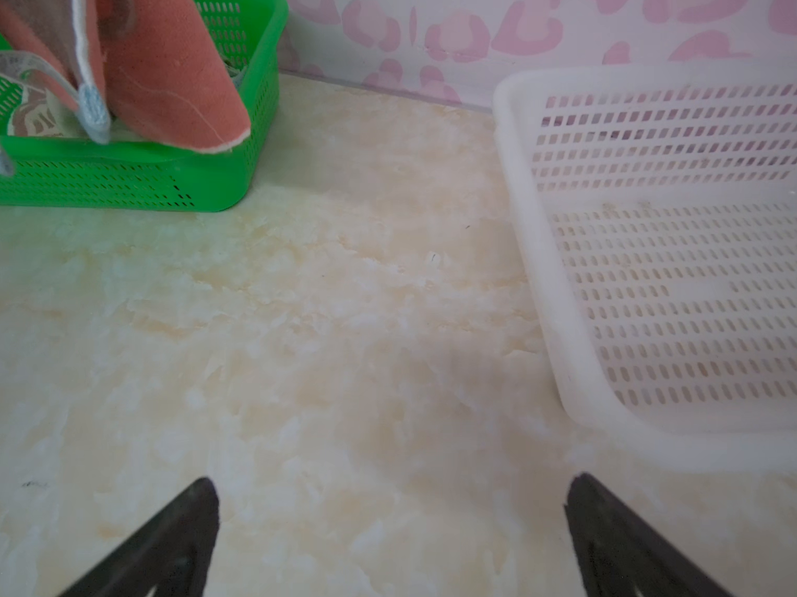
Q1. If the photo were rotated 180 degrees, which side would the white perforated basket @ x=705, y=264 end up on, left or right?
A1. Left

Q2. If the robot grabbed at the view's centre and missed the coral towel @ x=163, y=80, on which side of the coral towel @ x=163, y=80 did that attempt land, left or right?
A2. Right

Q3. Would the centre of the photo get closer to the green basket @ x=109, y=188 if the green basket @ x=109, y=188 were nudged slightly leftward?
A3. No

